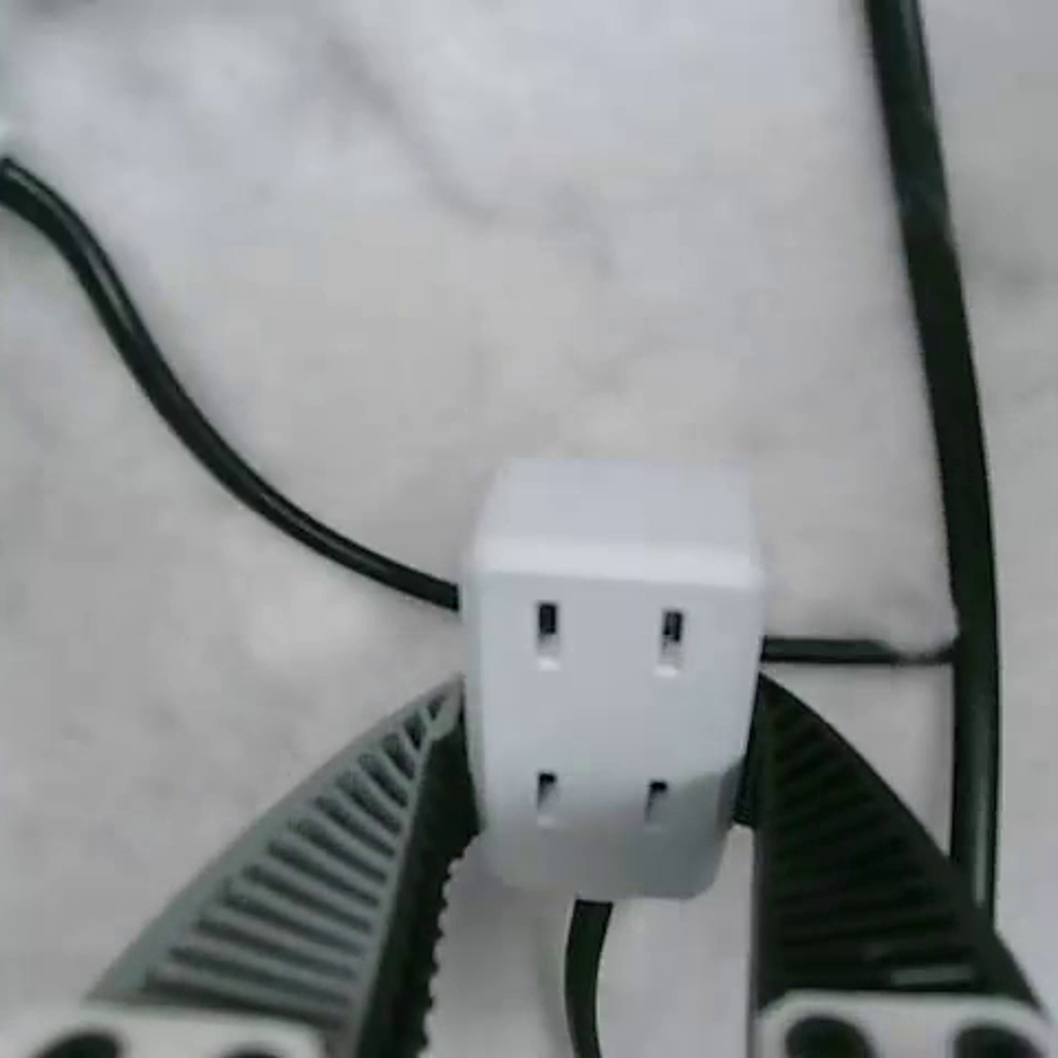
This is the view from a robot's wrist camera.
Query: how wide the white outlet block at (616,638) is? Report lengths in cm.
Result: 2.9 cm
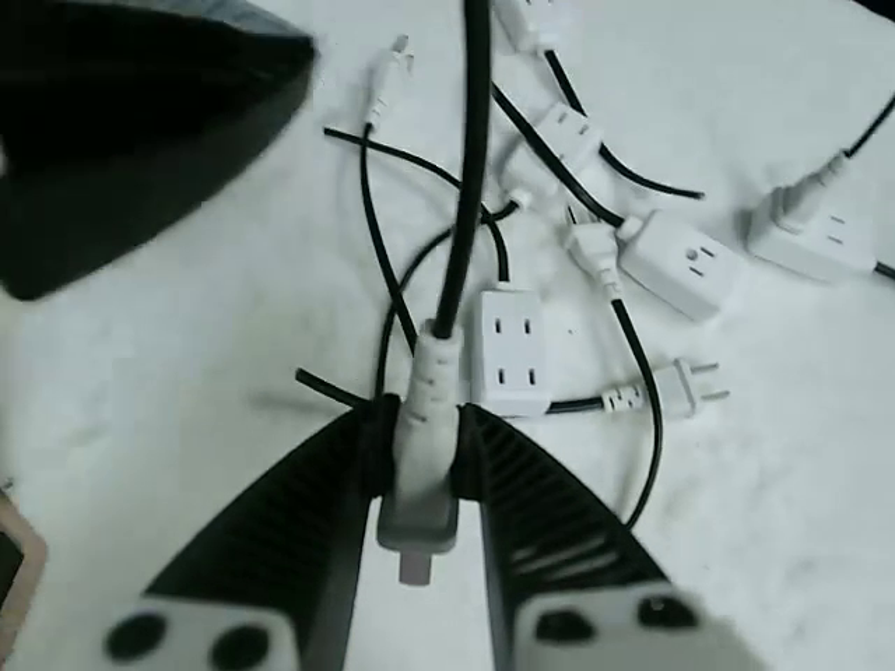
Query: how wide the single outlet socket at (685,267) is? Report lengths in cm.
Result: 4.6 cm
